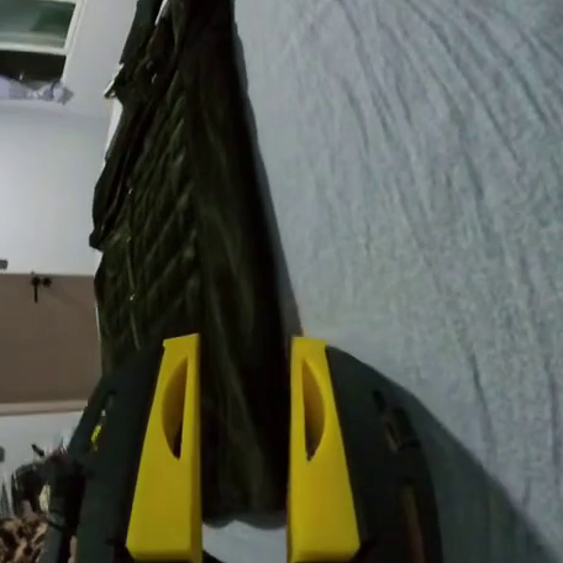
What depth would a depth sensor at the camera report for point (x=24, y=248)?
97.0 in

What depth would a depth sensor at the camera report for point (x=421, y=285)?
5.0 in

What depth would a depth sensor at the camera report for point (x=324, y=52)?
7.2 in

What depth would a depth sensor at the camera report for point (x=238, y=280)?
8.3 in

